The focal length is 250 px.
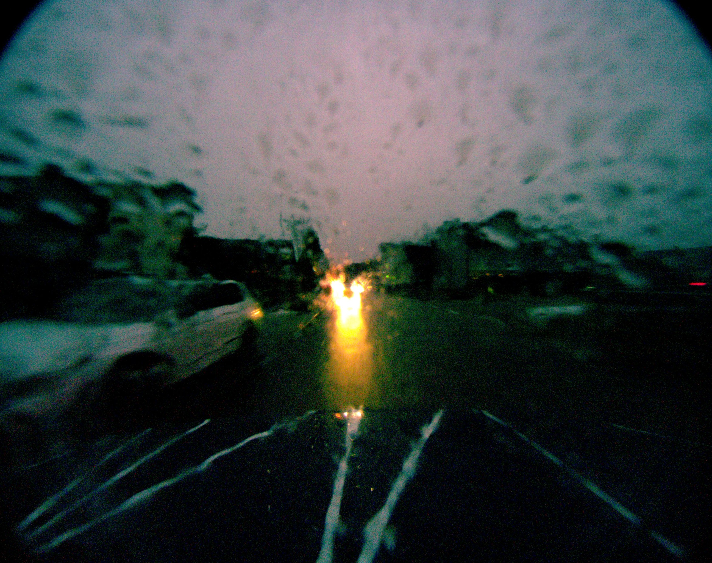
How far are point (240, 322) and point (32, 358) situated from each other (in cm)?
267

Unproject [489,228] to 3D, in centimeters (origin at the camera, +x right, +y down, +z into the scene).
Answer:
(2041, -867, 3871)

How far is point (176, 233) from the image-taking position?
25324 mm

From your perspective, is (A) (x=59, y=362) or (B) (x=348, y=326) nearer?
(A) (x=59, y=362)

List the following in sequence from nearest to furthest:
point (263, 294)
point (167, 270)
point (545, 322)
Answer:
point (545, 322) → point (263, 294) → point (167, 270)

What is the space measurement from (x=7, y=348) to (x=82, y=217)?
67.9ft

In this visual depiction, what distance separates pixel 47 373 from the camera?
6.80 feet

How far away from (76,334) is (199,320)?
1.35 meters

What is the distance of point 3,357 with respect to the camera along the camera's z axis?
7.23 feet

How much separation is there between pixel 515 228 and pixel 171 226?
46.1 metres

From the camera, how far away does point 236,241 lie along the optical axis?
3817 centimetres

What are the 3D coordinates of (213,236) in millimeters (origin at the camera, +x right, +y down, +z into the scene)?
(-19774, -6584, 34409)

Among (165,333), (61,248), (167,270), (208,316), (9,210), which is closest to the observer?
(165,333)

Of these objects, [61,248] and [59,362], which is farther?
[61,248]

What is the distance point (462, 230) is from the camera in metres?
36.8

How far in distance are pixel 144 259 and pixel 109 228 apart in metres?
8.28

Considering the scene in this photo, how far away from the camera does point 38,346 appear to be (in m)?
2.42

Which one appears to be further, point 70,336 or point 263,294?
point 263,294

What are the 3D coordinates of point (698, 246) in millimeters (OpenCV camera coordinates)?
(77301, -8601, 56603)

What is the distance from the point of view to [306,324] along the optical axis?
10196 mm

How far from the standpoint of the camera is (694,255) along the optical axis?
56.2 meters

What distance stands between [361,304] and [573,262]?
39614 millimetres

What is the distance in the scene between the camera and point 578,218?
11271mm
